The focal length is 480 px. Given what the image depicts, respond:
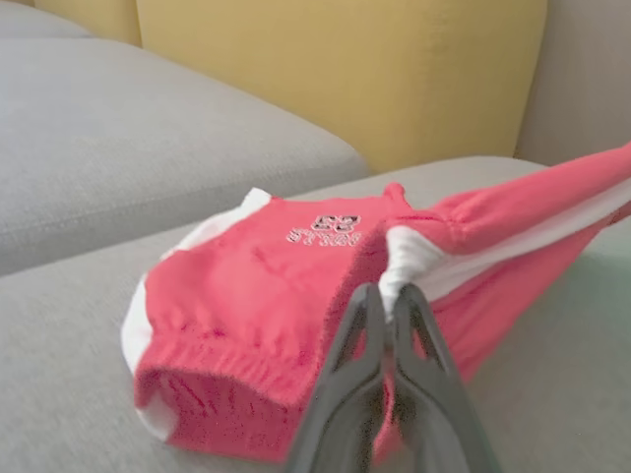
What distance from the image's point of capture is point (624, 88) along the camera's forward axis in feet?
2.424

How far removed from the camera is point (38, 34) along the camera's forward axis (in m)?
1.477

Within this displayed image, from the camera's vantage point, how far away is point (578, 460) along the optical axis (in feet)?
0.660

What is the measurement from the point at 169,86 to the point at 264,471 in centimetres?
82.8

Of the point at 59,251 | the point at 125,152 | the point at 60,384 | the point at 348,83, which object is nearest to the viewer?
the point at 60,384

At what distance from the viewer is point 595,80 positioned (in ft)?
2.528

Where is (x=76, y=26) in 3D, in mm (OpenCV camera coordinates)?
(-754, -670, 1670)

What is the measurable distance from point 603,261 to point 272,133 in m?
0.482

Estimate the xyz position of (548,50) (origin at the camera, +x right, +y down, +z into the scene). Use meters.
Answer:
(0.415, -0.334, 0.821)

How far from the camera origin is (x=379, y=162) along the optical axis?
0.795 m

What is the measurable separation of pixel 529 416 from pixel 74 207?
0.469 metres

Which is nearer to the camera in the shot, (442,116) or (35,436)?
(35,436)

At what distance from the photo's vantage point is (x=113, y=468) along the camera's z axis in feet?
0.648

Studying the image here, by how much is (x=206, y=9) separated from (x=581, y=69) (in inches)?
32.06

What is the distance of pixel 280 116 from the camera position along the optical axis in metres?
0.800

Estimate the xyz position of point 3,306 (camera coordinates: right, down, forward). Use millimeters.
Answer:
(-181, 42, 305)

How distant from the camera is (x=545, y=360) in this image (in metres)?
0.254

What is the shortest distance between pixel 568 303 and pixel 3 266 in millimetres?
486

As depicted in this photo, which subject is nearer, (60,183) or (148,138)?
(60,183)

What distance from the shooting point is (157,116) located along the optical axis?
703 mm

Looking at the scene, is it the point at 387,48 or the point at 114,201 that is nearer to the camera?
the point at 114,201

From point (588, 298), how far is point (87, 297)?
12.79 inches

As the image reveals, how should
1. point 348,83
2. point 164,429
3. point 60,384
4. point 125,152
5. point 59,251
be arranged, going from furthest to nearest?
point 348,83
point 125,152
point 59,251
point 60,384
point 164,429
